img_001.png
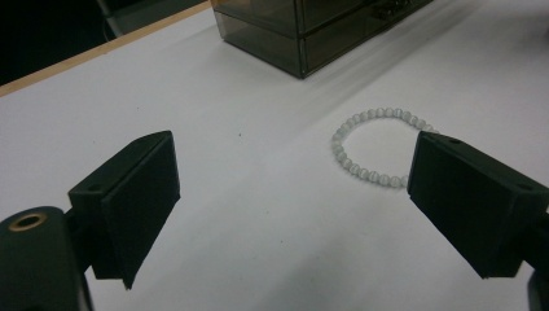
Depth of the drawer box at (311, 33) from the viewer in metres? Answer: 0.217
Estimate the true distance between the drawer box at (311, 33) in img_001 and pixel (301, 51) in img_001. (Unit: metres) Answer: 0.015
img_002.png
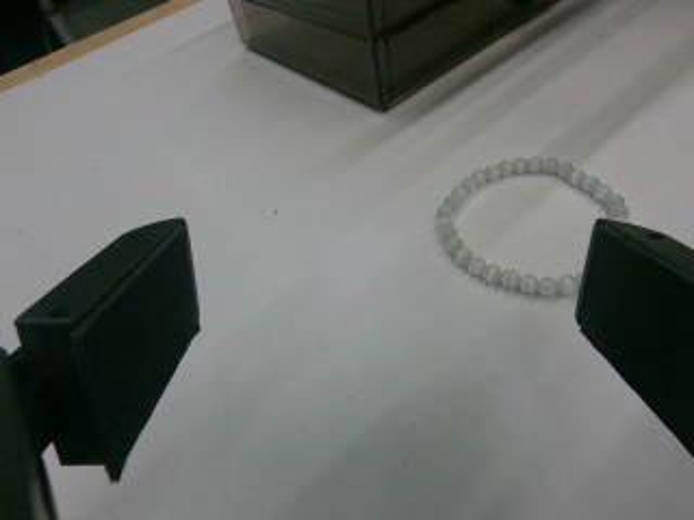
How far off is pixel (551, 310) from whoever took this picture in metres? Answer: 0.142
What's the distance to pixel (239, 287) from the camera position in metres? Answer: 0.171
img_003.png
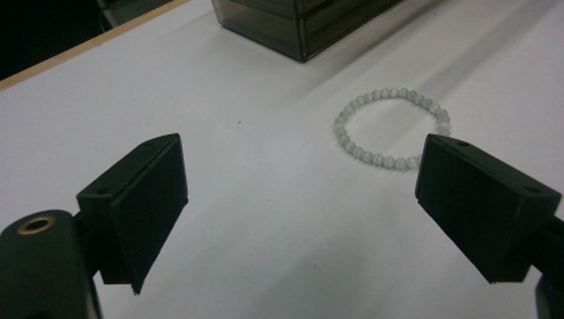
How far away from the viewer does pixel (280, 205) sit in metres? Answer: 0.151
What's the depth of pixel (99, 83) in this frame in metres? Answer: 0.278
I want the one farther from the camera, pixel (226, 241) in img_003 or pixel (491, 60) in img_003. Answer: pixel (491, 60) in img_003
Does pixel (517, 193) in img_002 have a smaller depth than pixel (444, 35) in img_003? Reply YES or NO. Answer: YES
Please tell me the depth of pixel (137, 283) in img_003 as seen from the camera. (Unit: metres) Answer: 0.071
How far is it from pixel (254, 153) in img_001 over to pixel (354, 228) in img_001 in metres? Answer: 0.081
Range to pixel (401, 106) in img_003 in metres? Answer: 0.182
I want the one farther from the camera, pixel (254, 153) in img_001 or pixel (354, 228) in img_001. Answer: pixel (254, 153) in img_001
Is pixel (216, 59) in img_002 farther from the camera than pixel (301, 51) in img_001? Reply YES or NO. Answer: YES
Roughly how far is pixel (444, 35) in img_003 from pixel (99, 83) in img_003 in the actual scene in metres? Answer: 0.311
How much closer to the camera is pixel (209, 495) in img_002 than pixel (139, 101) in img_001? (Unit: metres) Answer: 0.131
